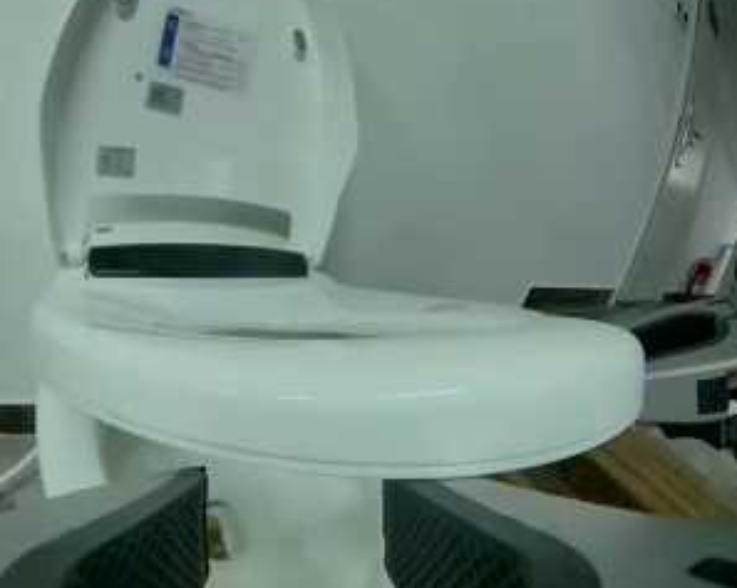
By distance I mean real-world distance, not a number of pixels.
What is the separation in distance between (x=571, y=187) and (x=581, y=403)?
135.3cm

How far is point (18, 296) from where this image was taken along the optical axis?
48.0 centimetres

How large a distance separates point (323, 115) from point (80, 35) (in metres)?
0.366

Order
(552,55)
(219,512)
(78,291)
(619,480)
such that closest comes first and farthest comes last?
1. (78,291)
2. (219,512)
3. (619,480)
4. (552,55)

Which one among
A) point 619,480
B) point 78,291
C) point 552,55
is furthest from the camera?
point 552,55

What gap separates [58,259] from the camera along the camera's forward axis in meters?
0.346

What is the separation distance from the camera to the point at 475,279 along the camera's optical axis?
113.1 cm

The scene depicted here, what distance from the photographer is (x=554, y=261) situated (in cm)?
136.4

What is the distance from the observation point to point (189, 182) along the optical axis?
463 mm

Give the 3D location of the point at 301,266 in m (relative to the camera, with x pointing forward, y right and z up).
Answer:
(0.533, -0.096, 0.040)

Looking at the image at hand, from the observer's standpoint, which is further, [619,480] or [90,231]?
[619,480]

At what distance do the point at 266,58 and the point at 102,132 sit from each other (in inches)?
10.56

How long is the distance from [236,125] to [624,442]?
109.6cm

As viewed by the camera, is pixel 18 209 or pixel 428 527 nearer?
pixel 428 527

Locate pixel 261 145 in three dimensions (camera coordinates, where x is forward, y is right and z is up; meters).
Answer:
(0.518, -0.155, 0.225)

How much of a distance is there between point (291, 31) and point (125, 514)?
2.102 ft

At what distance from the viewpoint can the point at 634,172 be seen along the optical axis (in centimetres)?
149.6

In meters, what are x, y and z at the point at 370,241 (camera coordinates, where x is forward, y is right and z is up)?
(0.853, 0.007, 0.119)

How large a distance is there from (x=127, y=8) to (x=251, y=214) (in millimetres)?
343

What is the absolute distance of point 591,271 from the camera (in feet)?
5.252

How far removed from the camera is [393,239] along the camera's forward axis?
887mm

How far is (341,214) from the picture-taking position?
77.8 centimetres

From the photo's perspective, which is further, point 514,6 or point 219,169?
point 514,6
